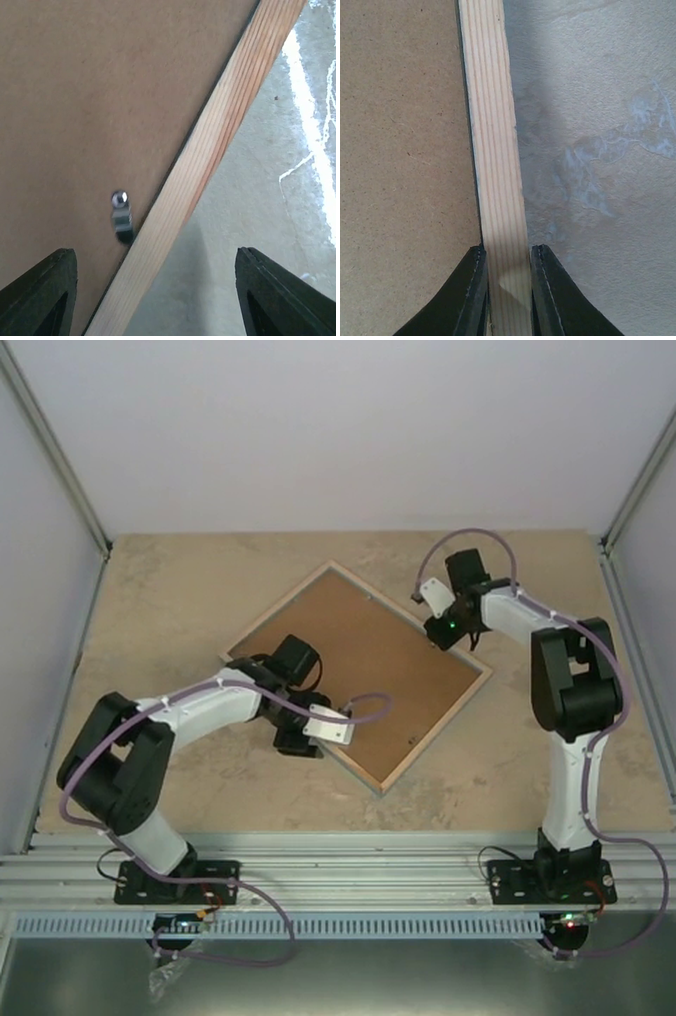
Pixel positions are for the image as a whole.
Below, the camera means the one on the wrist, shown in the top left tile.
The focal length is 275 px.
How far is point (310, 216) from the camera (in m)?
0.119
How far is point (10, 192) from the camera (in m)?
0.134
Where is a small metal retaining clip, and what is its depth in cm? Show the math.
Location: (121, 218)
Opposite edges: (117, 190), (125, 243)
Apparent size = √((125 − 117)² + (243 − 190)²) = 54 px
Real size ≈ 2.5 cm
Depth = focal length × real size ÷ apparent size = 275 × 2.5 ÷ 54 = 12.7 cm
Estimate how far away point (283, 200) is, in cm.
12.0
